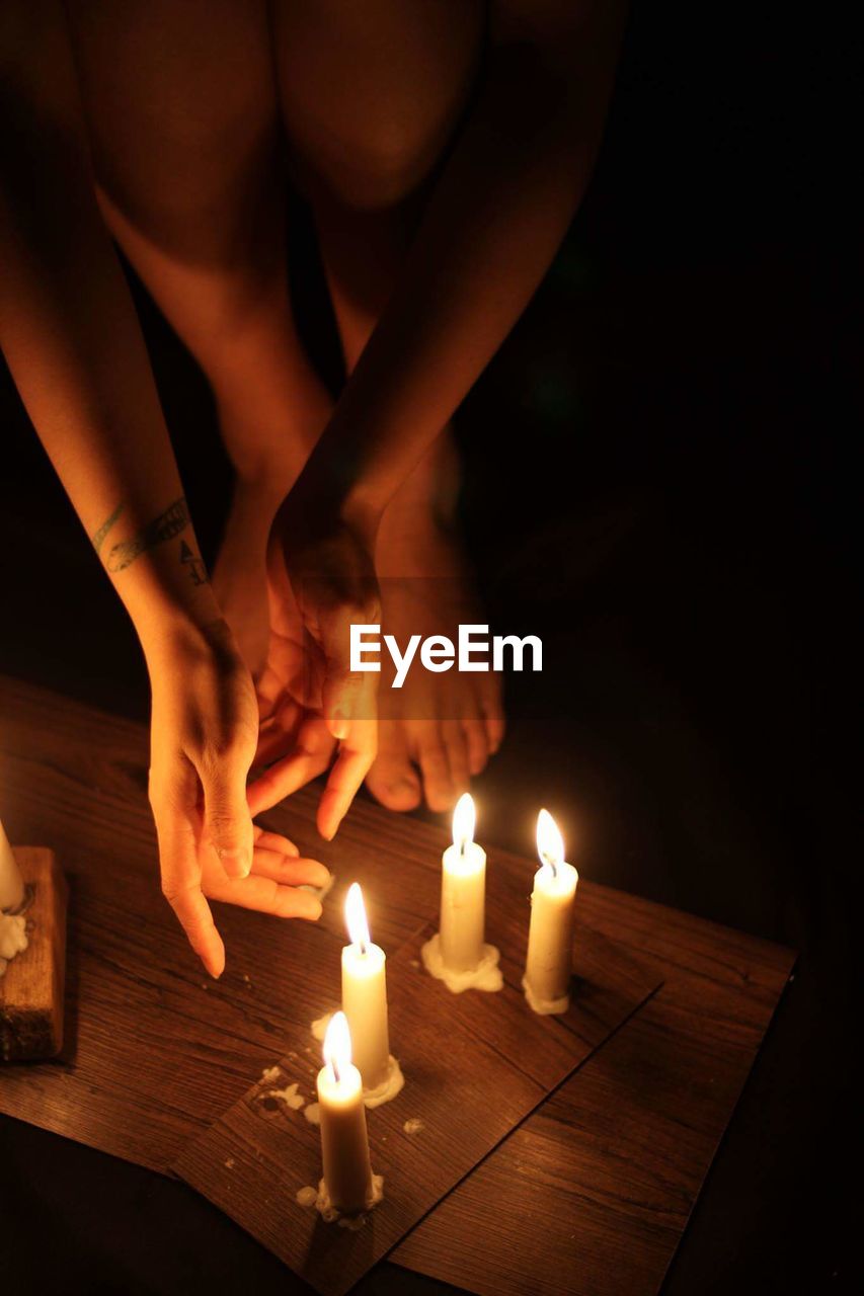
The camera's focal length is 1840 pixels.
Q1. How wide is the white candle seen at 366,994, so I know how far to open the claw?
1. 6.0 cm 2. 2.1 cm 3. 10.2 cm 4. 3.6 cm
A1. 2.

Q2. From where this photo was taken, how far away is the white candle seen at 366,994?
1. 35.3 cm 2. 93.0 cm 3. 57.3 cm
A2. 2.

